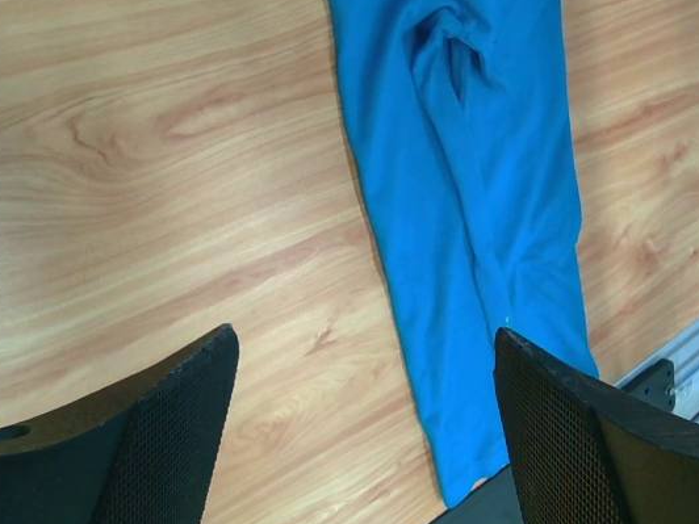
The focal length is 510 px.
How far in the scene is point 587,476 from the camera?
0.08 meters

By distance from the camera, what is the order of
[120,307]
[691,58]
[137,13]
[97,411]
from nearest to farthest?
[97,411] < [137,13] < [120,307] < [691,58]

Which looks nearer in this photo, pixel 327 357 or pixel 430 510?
pixel 327 357

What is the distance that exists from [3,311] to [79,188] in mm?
71

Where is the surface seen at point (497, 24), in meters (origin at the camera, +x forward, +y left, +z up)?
(0.334, -0.098, 0.157)

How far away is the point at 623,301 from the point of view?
0.49m

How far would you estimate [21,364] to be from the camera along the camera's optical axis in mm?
263

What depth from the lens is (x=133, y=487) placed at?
0.08 m

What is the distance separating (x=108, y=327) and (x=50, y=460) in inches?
9.30

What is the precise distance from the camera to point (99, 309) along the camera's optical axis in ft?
0.90

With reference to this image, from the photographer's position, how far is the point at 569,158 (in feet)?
1.32

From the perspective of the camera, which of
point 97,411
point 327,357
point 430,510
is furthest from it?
point 430,510

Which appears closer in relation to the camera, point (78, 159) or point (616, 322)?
point (78, 159)

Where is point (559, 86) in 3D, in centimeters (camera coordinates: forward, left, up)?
(38.5, -16.0, 13.4)

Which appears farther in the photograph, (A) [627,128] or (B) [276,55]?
(A) [627,128]

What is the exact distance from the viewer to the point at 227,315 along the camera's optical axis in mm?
308

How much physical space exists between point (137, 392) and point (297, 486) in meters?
0.29

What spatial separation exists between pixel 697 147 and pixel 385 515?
46.2cm

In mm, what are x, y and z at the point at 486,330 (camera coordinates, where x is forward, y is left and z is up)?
(398, -108, -54)

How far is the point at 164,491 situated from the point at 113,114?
0.22m

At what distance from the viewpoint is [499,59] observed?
35.3cm

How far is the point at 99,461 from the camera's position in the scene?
0.239ft

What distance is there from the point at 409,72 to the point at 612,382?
0.39m
